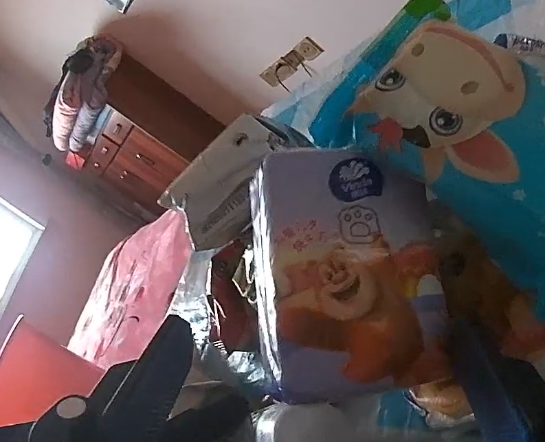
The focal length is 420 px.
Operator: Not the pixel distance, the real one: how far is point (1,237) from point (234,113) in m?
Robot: The distance is about 1.90 metres.
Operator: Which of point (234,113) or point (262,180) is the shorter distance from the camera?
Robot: Point (262,180), it seems.
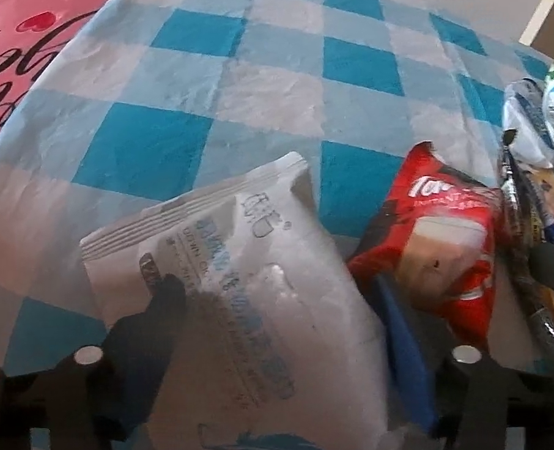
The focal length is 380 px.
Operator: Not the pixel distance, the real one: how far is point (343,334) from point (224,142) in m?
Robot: The distance is about 0.12 metres.
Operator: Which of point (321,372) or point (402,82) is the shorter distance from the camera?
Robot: Point (321,372), it seems.
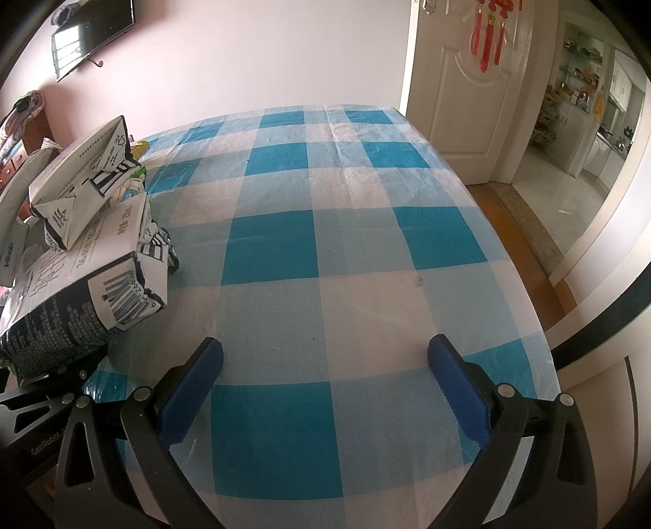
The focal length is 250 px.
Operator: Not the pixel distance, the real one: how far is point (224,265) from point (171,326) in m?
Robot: The distance is about 0.05 metres.
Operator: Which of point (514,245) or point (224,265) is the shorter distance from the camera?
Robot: Point (224,265), it seems.
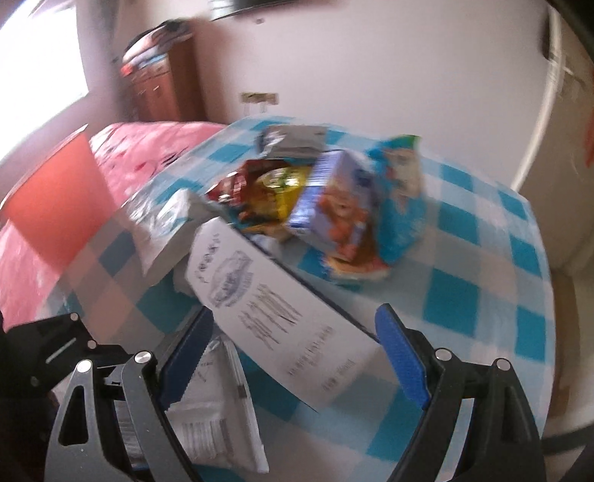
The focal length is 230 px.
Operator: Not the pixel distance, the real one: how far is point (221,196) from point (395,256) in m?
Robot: The distance is about 0.19 metres.
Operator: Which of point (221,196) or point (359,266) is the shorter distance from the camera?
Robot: Point (359,266), it seems.
